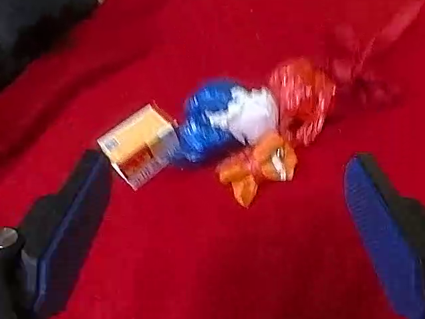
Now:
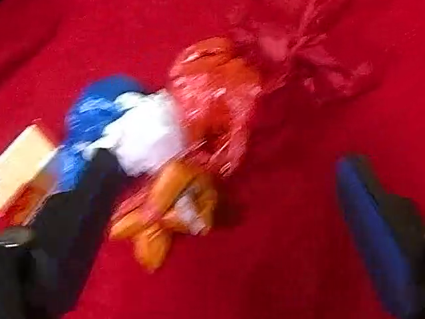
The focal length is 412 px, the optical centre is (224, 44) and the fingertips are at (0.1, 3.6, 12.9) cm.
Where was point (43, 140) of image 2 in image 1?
[159, 116]
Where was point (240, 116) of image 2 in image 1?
[320, 106]
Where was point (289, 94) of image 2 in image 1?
[350, 99]
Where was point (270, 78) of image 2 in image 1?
[341, 87]
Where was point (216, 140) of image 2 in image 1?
[300, 122]
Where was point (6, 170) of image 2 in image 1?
[125, 135]
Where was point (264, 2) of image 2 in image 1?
[336, 41]
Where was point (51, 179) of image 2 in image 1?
[162, 147]
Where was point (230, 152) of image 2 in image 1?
[311, 129]
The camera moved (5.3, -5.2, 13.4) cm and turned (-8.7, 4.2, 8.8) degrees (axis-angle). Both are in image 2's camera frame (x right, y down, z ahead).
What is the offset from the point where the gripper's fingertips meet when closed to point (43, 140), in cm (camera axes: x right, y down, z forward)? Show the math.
Match in image 1: (159, 116)
Lens distortion: too large to triangulate
Depth by eye: about 30.3 cm
Right of the camera: about -14.6 cm
Down from the camera: about 7.8 cm
Offset = (right, down, depth) - fingertips = (-14.6, 7.8, 30.3) - (0.1, 3.6, 12.9) = (-14.7, 4.2, 17.4) cm
Between the fingers? no
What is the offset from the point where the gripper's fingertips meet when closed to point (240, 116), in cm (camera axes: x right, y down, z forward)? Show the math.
Match in image 1: (320, 106)
Lens distortion: small
With the camera's turn undone = (320, 106) rotated by (8.7, -4.2, -8.8) degrees = (291, 30)
Shift in y = 30 - 116 = -86 px
Pixels from centre = 30 - 44 = -14 px
Depth = (focal length * move down - pixels from centre * move ahead) / shift = (412 * (-5.2) - (-14) * 13.4) / (-86) = (-2142.4 - (-187.6)) / (-86) = -1954.8 / (-86) = 22.7 cm
Right of the camera = (x - centre x) * depth / focal length = (240 - 224) * 22.7 / 412 = 0.9 cm
Down from the camera = (y - centre y) * depth / focal length = (116 - 44) * 22.7 / 412 = 4.0 cm
Offset = (right, down, depth) - fingertips = (0.9, 4.0, 22.7) - (0.1, 3.6, 12.9) = (0.8, 0.4, 9.8) cm
Between the fingers? no
